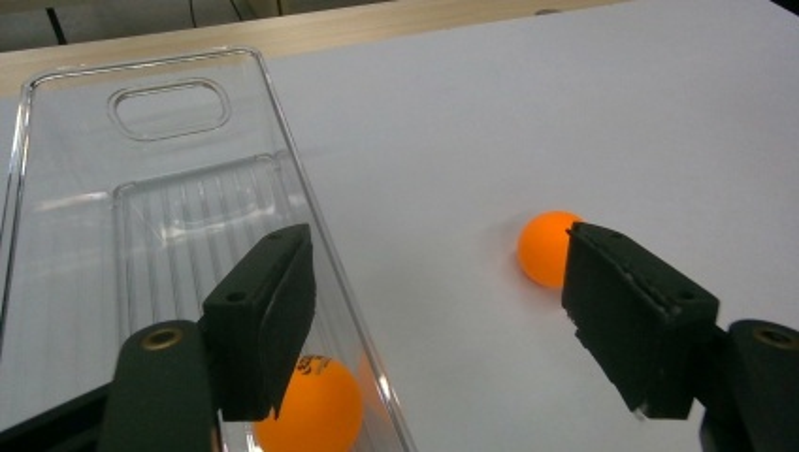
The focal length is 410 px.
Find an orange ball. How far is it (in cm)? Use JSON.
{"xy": [541, 249], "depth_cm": 20.3}
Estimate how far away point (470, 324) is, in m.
0.208
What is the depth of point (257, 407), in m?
0.069
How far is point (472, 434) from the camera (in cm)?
17.8
